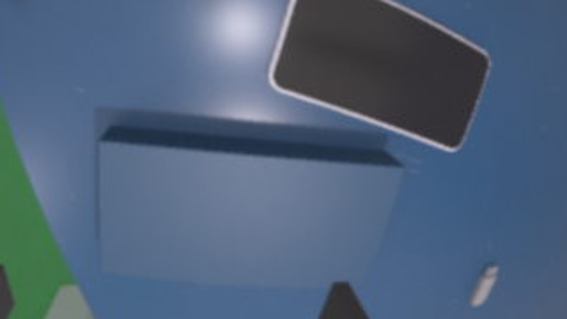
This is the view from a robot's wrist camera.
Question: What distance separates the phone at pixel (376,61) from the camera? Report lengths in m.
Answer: 0.218 m

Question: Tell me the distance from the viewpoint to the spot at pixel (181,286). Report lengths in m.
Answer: 0.259 m

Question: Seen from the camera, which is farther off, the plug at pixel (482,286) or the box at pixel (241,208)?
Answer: the plug

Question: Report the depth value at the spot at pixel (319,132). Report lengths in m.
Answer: 0.235 m

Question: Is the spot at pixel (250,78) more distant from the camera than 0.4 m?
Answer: no

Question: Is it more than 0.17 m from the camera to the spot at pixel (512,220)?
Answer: yes

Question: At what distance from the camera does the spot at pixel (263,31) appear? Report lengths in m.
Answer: 0.205 m

